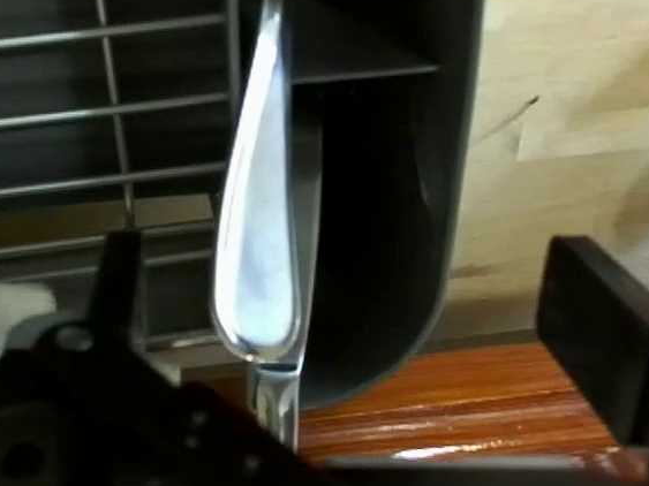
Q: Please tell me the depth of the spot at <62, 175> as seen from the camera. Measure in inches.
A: Close to 12.2 in.
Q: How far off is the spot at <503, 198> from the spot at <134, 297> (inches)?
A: Roughly 12.8 in in a straight line.
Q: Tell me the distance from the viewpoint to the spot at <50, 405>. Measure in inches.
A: Around 4.3 in.
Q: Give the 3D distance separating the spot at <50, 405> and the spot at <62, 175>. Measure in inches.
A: They're about 8.5 in apart.
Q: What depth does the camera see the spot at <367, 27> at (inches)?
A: 8.4 in or so.
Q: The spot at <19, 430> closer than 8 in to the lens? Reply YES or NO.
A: YES
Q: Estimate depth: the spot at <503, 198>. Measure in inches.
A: Estimated at 17.0 in.
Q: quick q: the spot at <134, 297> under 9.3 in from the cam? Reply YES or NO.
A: YES
